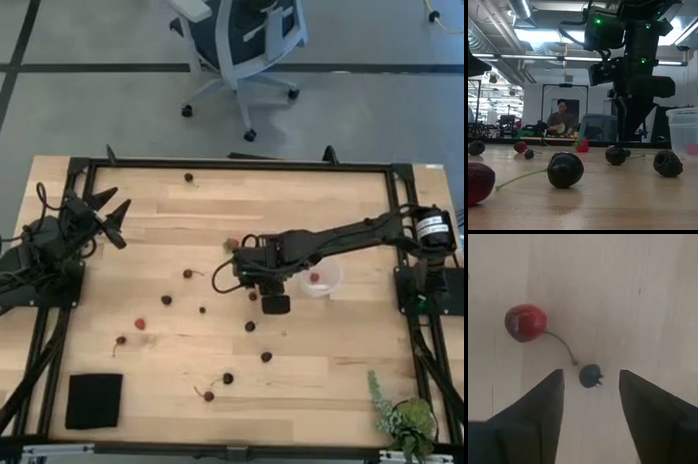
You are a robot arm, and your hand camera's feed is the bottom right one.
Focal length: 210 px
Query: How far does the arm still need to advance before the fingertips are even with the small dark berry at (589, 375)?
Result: 2.9 cm.
